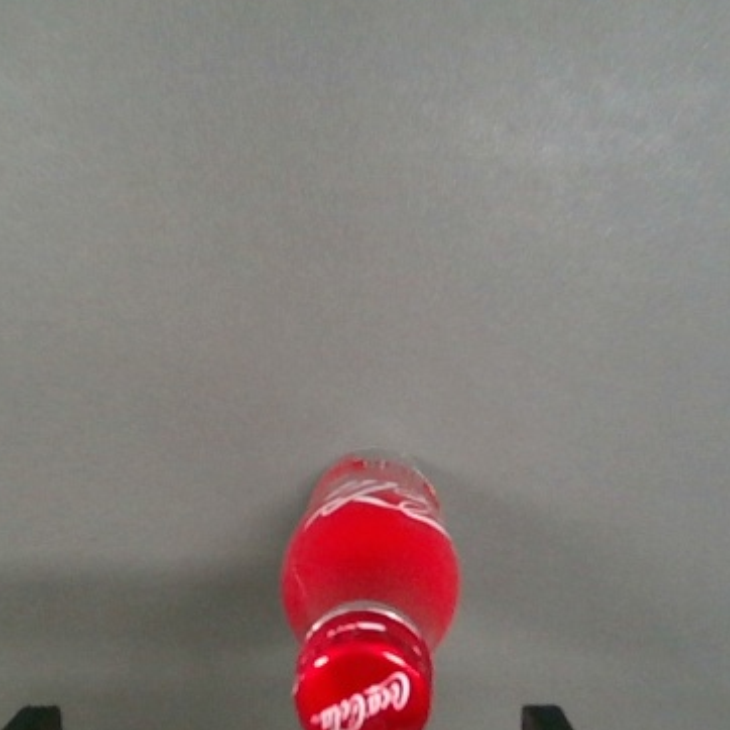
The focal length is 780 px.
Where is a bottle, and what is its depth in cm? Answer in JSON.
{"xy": [355, 589], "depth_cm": 20.2}
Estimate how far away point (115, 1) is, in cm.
30.6
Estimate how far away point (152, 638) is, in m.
0.341
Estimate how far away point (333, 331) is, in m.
0.321
